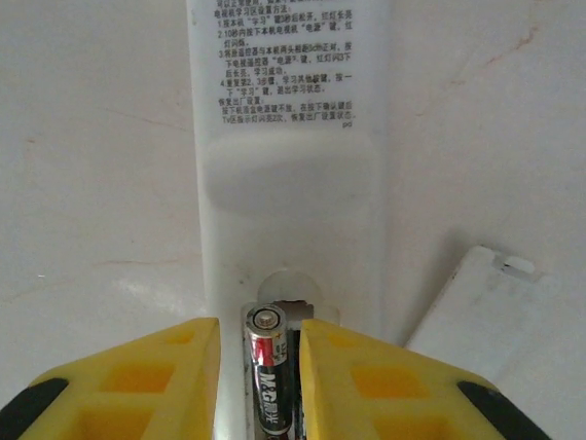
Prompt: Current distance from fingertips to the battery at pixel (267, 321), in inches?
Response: 0.2 inches

